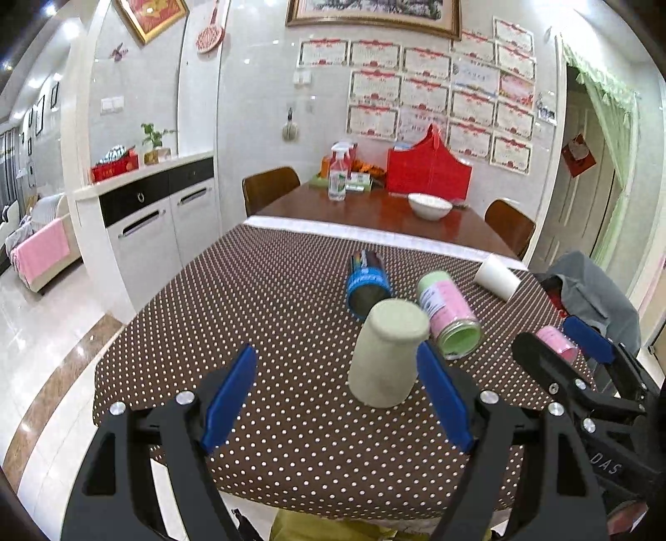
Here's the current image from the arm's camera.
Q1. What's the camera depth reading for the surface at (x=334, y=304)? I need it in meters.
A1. 0.415 metres from the camera.

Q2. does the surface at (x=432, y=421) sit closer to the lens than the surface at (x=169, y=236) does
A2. Yep

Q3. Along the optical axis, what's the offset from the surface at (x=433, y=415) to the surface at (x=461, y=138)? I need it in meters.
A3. The surface at (x=461, y=138) is farther by 0.876 metres.

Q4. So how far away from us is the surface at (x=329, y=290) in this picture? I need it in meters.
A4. 0.445 metres.

